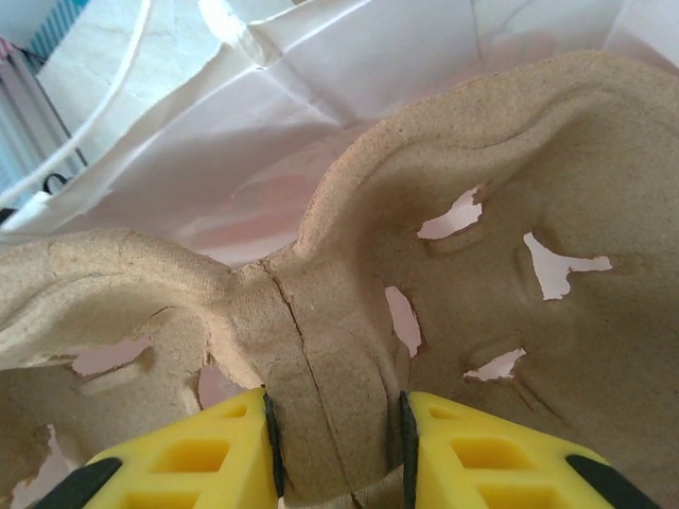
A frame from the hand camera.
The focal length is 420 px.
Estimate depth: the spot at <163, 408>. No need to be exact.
That's 12 cm.
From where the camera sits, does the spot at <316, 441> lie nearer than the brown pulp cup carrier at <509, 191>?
yes
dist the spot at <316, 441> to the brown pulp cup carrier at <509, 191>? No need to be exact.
Looks like 8 cm.
